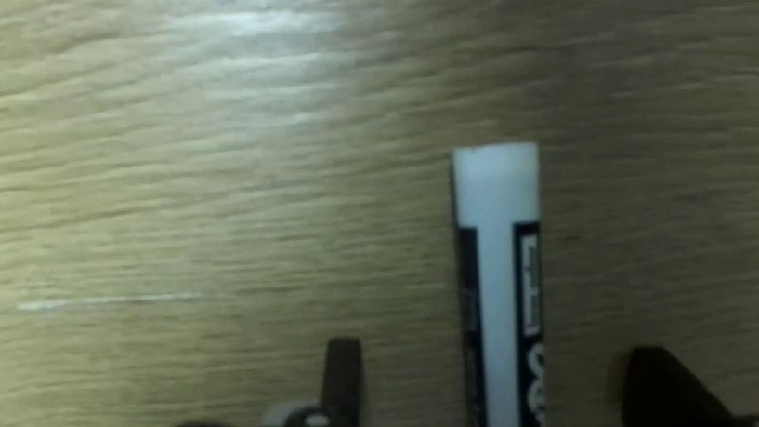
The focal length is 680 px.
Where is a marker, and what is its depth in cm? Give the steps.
Pixel: (502, 324)
Endpoints: (465, 336), (544, 332)
Span in pixels = √((544 - 465)² + (336 - 332)²) = 79 px
True span ≈ 1.9 cm
Distance = focal length × true span / span in pixels = 680 × 1.9 / 79 = 16.4 cm
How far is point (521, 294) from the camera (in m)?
0.164
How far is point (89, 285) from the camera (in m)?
0.172
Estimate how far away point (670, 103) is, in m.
0.168
